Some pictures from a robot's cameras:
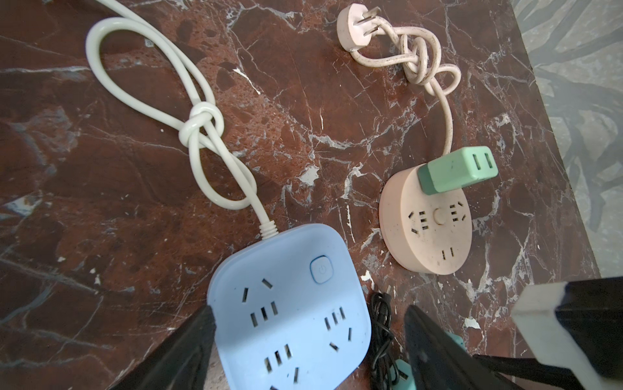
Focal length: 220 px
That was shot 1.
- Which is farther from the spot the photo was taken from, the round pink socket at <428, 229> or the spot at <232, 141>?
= round pink socket at <428, 229>
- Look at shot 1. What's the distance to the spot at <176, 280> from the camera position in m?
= 0.14
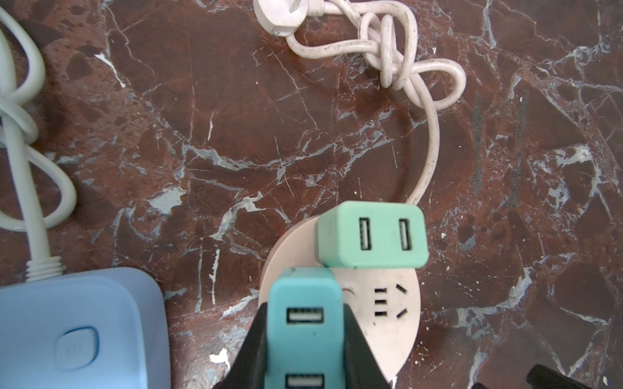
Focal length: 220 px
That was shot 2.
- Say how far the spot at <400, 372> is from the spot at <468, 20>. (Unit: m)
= 0.30
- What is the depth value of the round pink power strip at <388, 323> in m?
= 0.13
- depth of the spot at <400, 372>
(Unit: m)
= 0.16
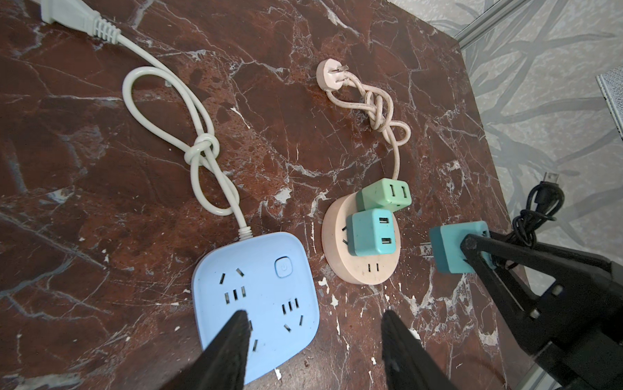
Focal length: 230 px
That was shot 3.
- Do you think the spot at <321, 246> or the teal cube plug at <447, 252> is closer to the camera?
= teal cube plug at <447, 252>
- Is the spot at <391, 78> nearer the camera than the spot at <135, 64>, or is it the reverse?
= spot at <135, 64>
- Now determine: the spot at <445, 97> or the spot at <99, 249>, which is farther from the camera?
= spot at <445, 97>
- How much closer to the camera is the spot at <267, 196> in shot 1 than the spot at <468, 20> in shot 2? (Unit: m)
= 0.04
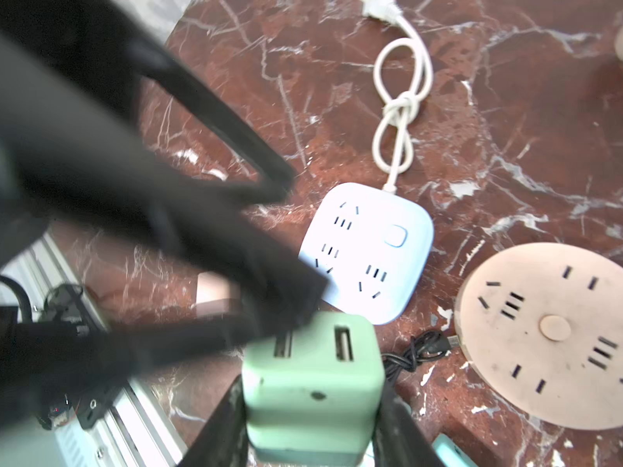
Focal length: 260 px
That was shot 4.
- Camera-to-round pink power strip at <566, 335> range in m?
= 0.16
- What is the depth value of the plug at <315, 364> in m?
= 0.07
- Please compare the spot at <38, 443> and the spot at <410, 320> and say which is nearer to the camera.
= spot at <410, 320>
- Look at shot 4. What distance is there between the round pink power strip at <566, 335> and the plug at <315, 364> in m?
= 0.18
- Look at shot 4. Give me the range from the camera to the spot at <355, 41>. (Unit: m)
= 0.31
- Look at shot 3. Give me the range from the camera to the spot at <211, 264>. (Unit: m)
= 0.18
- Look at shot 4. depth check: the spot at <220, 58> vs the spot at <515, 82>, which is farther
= spot at <220, 58>
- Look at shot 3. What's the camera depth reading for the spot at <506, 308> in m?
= 0.17
